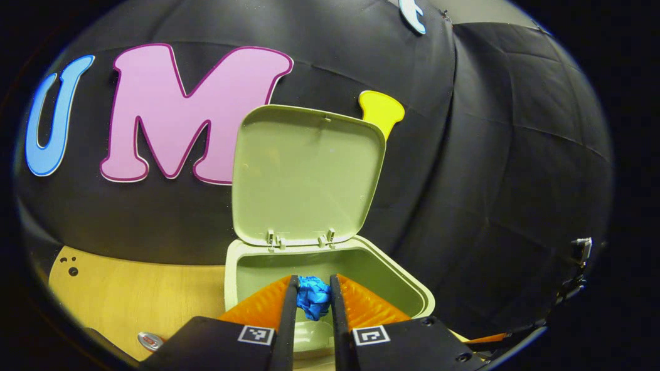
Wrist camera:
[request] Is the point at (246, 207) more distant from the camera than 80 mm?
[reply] yes
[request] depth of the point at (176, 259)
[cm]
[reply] Estimated at 37.0 cm.
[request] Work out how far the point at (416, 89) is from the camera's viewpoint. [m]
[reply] 0.439 m, roughly.
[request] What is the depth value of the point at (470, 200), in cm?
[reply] It's about 47.3 cm away.
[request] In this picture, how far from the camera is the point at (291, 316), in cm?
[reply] Looks like 7.6 cm.
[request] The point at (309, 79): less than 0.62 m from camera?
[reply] yes
